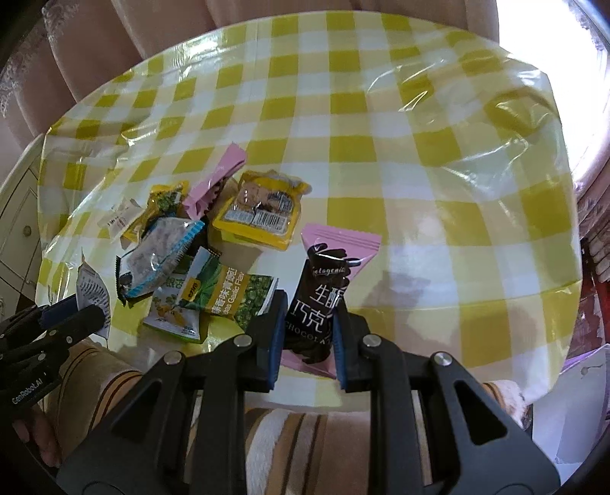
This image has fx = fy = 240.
Relative to the camera, pixel (368, 124) sits at a depth of three hundred one millimetres.
The 3D distance between the table at (381, 114) and the barcode at (261, 213) comes to two hundred forty-two millimetres.
Between the table at (381, 114) and pixel (363, 171), the one more in the foreground is pixel (363, 171).
Taking depth into account, the pink wrapper at (217, 178) and the striped cushion at (286, 437) are two hundred eighteen millimetres apart.
In the real scene, the green garlic-pea packet at (228, 295) and pixel (441, 122) are separated by three hundred twenty-six millimetres, point to point.
